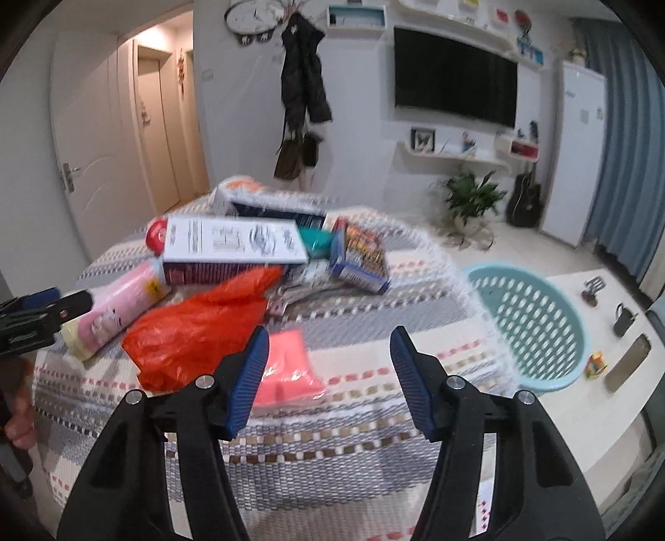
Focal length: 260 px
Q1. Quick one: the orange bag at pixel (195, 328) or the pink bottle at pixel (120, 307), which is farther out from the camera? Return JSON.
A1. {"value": "pink bottle"}

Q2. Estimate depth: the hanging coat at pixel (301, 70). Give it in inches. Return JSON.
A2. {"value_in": 38.0}

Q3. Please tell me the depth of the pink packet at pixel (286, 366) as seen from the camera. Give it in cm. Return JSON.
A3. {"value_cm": 16.3}

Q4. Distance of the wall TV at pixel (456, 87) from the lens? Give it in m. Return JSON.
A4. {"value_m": 1.292}

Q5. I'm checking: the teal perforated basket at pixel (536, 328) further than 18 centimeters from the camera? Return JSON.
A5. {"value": true}

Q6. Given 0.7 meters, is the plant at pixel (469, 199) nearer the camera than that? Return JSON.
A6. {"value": false}

